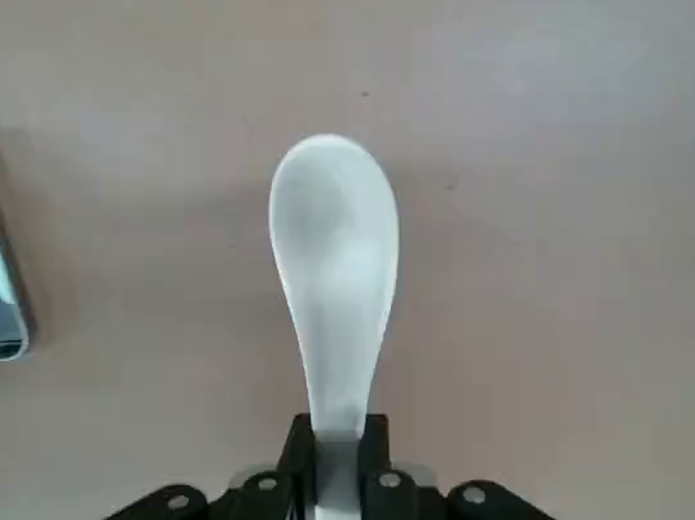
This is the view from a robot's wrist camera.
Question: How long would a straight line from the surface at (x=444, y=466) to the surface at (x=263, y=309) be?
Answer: That's roughly 22.8 cm.

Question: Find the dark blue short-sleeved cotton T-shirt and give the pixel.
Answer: I don't see the dark blue short-sleeved cotton T-shirt anywhere in the frame.

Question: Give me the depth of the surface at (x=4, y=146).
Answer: 46.8 cm from the camera.

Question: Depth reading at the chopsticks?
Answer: I can't tell, because I don't see any chopsticks.

